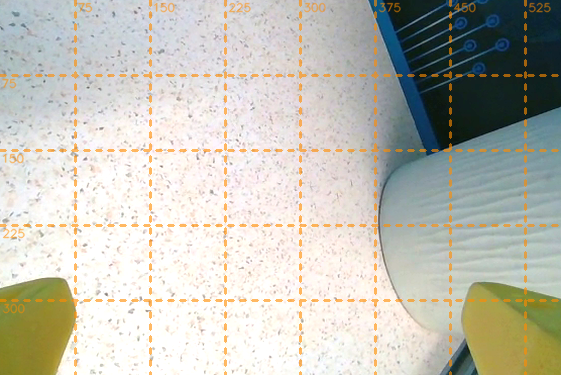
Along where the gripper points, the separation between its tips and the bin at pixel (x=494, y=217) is 23.3cm.
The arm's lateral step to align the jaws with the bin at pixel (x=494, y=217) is 21.0cm to the right.
